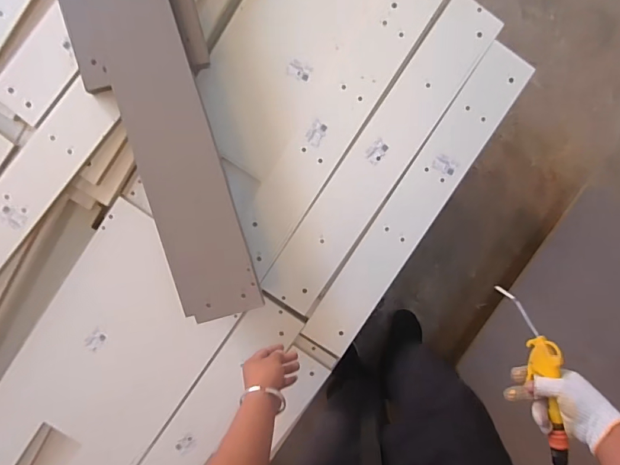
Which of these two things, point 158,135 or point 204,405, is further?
point 204,405

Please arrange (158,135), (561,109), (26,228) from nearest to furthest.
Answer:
(158,135), (26,228), (561,109)

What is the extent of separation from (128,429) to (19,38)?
2.954ft

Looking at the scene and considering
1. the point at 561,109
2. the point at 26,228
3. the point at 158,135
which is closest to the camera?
the point at 158,135

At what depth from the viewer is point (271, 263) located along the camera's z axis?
1.019 metres

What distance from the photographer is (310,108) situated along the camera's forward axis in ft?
3.259

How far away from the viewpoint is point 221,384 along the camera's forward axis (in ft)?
3.475

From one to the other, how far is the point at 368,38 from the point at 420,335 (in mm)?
829

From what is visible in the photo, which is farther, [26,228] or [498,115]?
[26,228]

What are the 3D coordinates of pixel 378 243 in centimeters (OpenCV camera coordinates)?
(16.7, 2.6, 99.9)

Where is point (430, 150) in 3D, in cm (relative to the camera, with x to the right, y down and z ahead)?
(27.9, -18.7, 95.9)

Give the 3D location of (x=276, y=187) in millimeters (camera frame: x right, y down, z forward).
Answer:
(-71, -102, 1013)

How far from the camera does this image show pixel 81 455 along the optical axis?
1.090 metres

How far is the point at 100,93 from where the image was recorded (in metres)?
0.990

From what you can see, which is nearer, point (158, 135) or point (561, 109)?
point (158, 135)

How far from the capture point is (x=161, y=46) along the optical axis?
0.920 meters

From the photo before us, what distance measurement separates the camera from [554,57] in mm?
1170

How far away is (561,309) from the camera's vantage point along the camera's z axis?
1204 millimetres

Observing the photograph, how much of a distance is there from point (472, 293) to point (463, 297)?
0.029 m

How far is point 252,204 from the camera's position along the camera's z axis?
101.8cm

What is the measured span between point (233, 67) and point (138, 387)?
0.786 metres

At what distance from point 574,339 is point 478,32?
928 millimetres

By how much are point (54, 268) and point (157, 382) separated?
1.284ft
